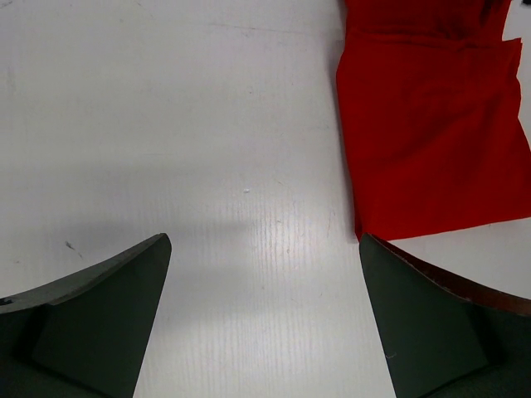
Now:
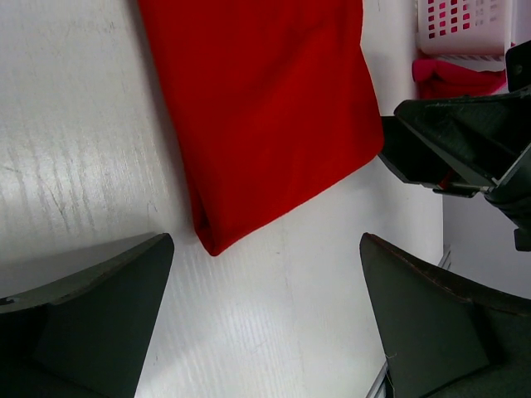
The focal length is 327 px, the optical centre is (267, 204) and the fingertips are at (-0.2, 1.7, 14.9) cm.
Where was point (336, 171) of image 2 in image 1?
[482, 215]
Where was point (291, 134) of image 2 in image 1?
[435, 185]
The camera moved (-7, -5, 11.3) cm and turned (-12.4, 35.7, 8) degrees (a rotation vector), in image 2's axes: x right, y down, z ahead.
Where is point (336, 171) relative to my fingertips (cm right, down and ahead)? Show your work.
In image 1: (482, 215)
Lens distortion: small
Corrected for the turn = (482, 215) rotated by (12.4, -35.7, -8) degrees = (250, 133)
Parallax in x = 250 - 336 = -86 px
Pixels from centre = 250 - 267 = -17 px
Depth = (focal length * move right - pixels from centre * move ahead) / parallax = (327 * (-7) - (-17) * 11.3) / (-86) = (-2289 - (-192.1)) / (-86) = -2096.9 / (-86) = 24.4 cm
Right of the camera = (x - centre x) * depth / focal length = (336 - 267) * 24.4 / 327 = 5.1 cm
Down from the camera = (y - centre y) * depth / focal length = (171 - 204) * 24.4 / 327 = -2.5 cm
Offset = (right, down, depth) - fingertips = (5.1, -2.5, 24.4) - (-0.2, 1.7, 14.9) = (5.3, -4.2, 9.5) cm
Between the fingers? no
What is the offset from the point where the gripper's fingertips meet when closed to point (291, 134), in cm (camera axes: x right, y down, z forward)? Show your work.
In image 1: (435, 185)
Lens distortion: small
Corrected for the turn = (435, 185) rotated by (12.4, -35.7, -8) degrees = (211, 107)
Parallax in x = 211 - 291 = -80 px
Pixels from centre = 211 - 267 = -56 px
Depth = (focal length * move right - pixels from centre * move ahead) / parallax = (327 * (-7) - (-56) * 11.3) / (-80) = (-2289 - (-632.8)) / (-80) = -1656.2 / (-80) = 20.7 cm
Right of the camera = (x - centre x) * depth / focal length = (291 - 267) * 20.7 / 327 = 1.5 cm
Down from the camera = (y - centre y) * depth / focal length = (134 - 204) * 20.7 / 327 = -4.4 cm
Offset = (right, down, depth) - fingertips = (1.5, -4.4, 20.7) - (-0.2, 1.7, 14.9) = (1.7, -6.1, 5.8) cm
Between the fingers? no
